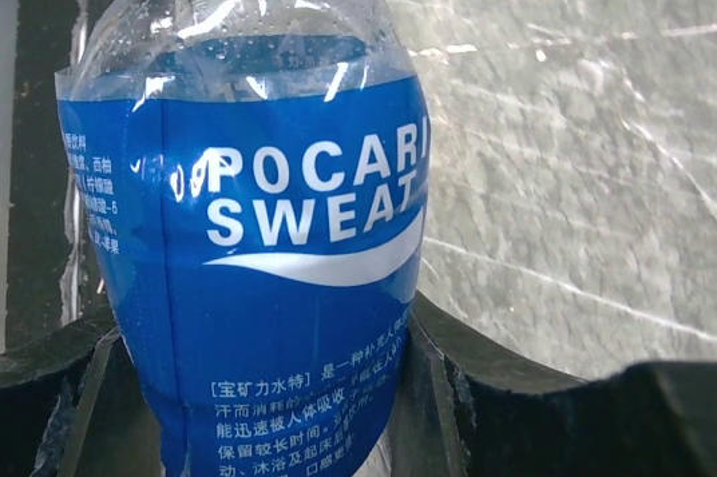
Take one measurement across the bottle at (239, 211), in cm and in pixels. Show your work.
Physical size ~ 4.9 cm
Edges: (88, 211), (424, 211)
Size in pixels = 424 - 88 = 336 px
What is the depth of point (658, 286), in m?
0.316
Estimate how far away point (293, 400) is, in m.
0.074
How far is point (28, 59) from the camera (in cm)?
39.1
